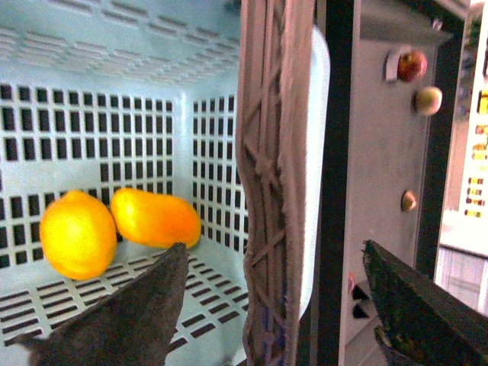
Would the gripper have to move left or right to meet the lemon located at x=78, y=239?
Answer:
left
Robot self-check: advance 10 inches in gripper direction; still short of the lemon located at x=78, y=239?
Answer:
no
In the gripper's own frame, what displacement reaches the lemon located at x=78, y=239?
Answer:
6.4 inches left; 4.5 inches down; 5.6 inches forward
